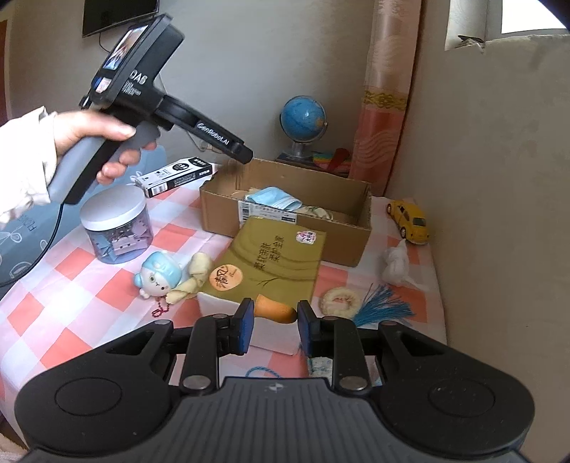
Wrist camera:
depth of the spot at pixel (449, 292)
Roughly is fine. -> 29cm.
Depth check: is the spot at pixel (300, 46) in front of the spot at pixel (108, 83) from the camera's point of view? -> Nope.
Can you tell me which is farther away, the spot at pixel (478, 326) or the spot at pixel (354, 43)? -> The spot at pixel (354, 43).
Let me check the distance from the spot at pixel (449, 292) to the spot at pixel (354, 43). Roughly is fine. -> 116cm.
